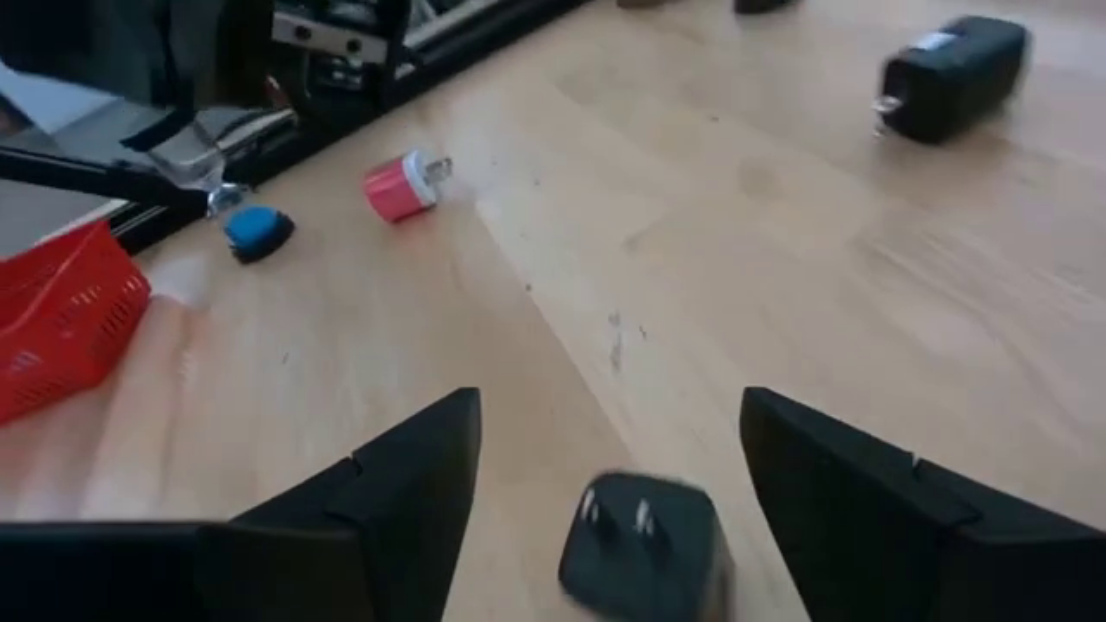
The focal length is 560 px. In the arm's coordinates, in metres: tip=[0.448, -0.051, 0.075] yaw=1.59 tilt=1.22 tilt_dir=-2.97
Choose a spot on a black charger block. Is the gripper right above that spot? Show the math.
Black charger block: pixel (647, 564)
Going straight down, the gripper lands at: (655, 495)
Gap right in the image ≈ -0.004 m
Gap up in the image ≈ -0.015 m
Image right, in the arm's axes = (cos(yaw), sin(yaw)) = (cos(1.59), sin(1.59)) = (-0.019, 1.000)
Image up, in the arm's axes = (-sin(yaw), cos(yaw)) = (-1.000, -0.019)
Move = gap right * image right + gap up * image up = -0.004 * (-0.019, 1.000) + (-0.015) * (-1.000, -0.019) = (0.015, -0.004) m
Goal = tip + move = (0.448, -0.051) + (0.015, -0.004) = (0.463, -0.055) m
Distance to move = sqrt(0.015^2 + (-0.004)^2) = 0.016 m
Lined up (within 0.02 m)? 0.016 < 0.02, so yes
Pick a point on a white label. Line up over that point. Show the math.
White label: pixel (935, 40)
Going straight down, the gripper lands at: (655, 495)
Gap right in the image ≈ 0.136 m
Gap up in the image ≈ 0.165 m
Image right, in the arm's axes = (cos(yaw), sin(yaw)) = (cos(1.59), sin(1.59)) = (-0.019, 1.000)
Image up, in the arm's axes = (-sin(yaw), cos(yaw)) = (-1.000, -0.019)
Move = gap right * image right + gap up * image up = 0.136 * (-0.019, 1.000) + 0.165 * (-1.000, -0.019) = (-0.168, 0.133) m
Goal = tip + move = (0.448, -0.051) + (-0.168, 0.133) = (0.280, 0.082) m
Distance to move = sqrt((-0.168)^2 + 0.133^2) = 0.214 m
Lined up before the move (within 0.02 m)? 0.214 >= 0.02, so no
